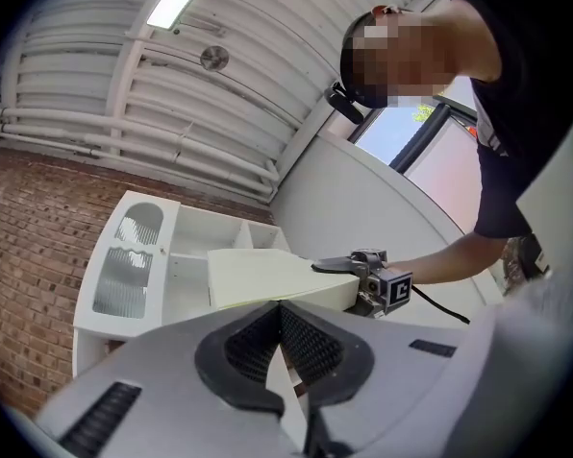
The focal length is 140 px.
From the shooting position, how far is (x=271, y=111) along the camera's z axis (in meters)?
1.360

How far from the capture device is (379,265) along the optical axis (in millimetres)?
265

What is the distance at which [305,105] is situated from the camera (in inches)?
54.46

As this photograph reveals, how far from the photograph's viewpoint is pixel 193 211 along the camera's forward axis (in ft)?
2.539

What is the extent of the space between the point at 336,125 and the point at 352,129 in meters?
0.242

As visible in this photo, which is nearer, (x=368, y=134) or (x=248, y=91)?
(x=248, y=91)

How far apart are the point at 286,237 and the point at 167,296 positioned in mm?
1251

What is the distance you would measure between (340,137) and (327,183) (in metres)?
0.489

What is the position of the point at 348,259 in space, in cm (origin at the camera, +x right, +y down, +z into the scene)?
(12.9, 6.4, 28.9)

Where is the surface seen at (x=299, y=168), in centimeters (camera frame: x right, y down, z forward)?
(16.1, -73.2, 166.8)

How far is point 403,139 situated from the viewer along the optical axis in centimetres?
109.2

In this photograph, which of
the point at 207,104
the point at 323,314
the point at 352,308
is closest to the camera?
the point at 323,314

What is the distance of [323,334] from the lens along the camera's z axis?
0.063m

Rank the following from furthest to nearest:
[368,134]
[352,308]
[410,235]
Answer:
[368,134] > [410,235] > [352,308]

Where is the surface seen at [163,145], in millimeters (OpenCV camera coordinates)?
(-1104, -759, 948)

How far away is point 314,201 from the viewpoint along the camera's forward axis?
4.609ft

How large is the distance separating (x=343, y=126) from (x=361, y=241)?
1319mm

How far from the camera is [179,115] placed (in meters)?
1.023

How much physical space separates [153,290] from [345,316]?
610 mm

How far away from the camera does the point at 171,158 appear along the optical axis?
989mm

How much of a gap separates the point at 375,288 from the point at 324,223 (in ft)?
3.517

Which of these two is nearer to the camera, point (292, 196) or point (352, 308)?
point (352, 308)
